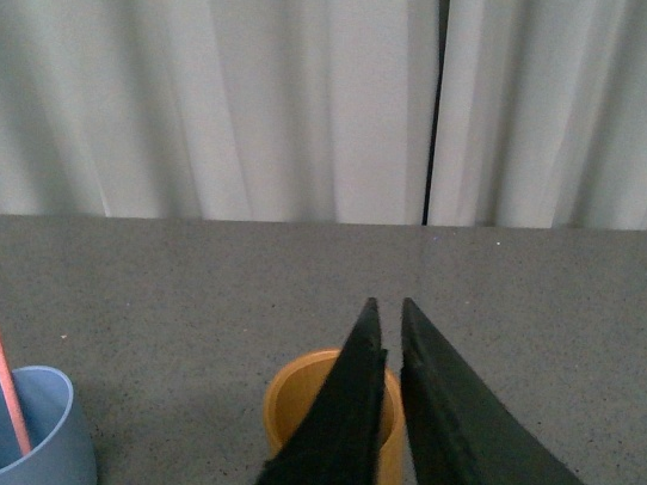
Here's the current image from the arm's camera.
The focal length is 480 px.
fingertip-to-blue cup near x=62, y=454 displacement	18.0 cm left, then 21.1 cm down, then 9.9 cm forward
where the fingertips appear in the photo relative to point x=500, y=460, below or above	above
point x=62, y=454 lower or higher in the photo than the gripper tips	lower
